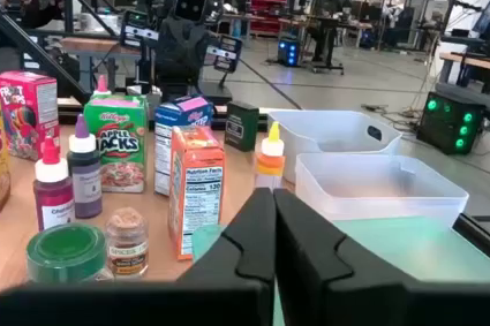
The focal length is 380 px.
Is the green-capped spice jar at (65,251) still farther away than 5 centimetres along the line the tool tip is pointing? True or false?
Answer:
True
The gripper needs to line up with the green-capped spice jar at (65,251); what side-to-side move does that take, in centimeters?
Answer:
left 11.2
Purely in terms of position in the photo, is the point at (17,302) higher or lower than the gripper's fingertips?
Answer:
Lower
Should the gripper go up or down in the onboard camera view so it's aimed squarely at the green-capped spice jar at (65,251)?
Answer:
down
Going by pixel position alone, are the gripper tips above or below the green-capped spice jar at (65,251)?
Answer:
Above
